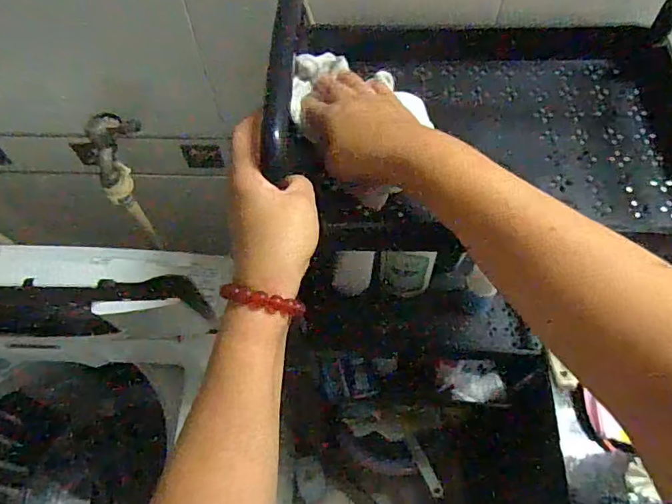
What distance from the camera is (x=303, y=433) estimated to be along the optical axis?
1207 mm

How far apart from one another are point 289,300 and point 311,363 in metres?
0.913

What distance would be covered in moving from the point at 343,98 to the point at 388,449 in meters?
0.983

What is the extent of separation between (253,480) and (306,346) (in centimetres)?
89.0

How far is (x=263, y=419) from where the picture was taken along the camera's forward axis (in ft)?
1.098

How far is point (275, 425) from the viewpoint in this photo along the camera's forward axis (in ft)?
1.132

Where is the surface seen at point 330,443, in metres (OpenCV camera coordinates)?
(-0.014, 0.455, 1.215)

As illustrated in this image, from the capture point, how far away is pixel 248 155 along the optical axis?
0.347 metres

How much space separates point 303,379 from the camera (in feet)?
3.962

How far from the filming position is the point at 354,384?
121.5 cm

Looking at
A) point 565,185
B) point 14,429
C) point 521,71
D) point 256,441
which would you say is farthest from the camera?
point 14,429

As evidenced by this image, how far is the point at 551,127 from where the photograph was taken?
46.7 cm

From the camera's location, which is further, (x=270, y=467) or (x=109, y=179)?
(x=109, y=179)

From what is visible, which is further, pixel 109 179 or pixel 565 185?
pixel 109 179

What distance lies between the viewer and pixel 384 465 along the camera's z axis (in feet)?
3.984

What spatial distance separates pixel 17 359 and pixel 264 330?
704 mm

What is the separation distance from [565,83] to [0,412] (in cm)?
92.3

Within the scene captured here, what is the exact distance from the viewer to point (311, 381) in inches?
47.67

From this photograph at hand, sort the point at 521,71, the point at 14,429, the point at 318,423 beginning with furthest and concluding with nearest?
the point at 318,423 > the point at 14,429 > the point at 521,71

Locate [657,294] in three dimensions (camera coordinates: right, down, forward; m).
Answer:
(0.155, 0.020, 0.246)

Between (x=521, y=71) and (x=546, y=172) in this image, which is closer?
(x=546, y=172)

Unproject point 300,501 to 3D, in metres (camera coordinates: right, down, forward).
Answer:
(-0.082, 0.575, 1.173)

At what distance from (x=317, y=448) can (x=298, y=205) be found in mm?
992
